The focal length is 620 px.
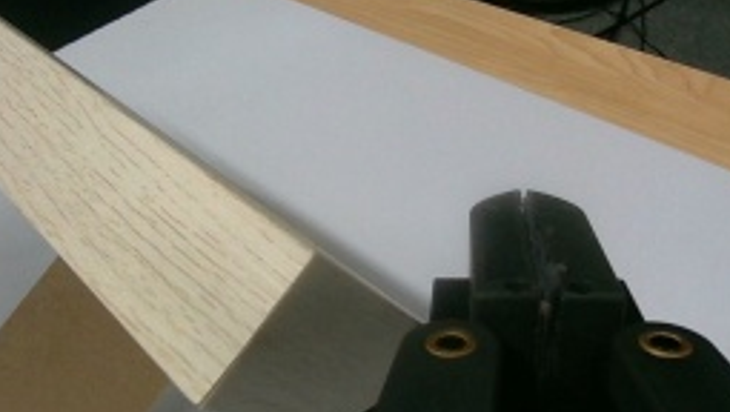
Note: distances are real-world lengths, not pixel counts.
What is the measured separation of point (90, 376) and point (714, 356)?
18.8 cm

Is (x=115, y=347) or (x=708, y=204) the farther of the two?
(x=708, y=204)

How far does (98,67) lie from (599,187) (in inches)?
15.27

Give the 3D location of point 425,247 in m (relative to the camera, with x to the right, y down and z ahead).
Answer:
(0.031, 0.021, 0.310)

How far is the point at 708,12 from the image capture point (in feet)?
4.617

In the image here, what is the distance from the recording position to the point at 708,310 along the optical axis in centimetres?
24.8

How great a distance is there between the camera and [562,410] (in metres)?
0.078

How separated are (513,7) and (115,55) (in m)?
1.264

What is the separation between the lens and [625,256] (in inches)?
10.91

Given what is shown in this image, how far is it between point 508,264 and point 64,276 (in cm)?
14.1

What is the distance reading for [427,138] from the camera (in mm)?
367

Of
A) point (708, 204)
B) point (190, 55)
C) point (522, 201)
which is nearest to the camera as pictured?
point (522, 201)

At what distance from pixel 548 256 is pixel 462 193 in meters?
0.246

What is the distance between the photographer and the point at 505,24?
0.471m

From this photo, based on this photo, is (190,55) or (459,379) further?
(190,55)

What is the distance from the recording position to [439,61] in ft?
1.379

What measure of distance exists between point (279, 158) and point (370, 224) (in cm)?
8.5

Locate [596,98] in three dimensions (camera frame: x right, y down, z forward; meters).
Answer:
(0.152, -0.070, 0.390)

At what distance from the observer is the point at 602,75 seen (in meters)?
0.404

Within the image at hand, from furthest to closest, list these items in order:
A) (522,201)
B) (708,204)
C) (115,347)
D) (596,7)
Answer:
(596,7)
(708,204)
(115,347)
(522,201)

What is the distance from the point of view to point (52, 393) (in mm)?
208

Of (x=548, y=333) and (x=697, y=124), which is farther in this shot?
(x=697, y=124)

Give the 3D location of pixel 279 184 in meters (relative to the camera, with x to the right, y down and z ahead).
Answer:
(-0.047, -0.012, 0.368)
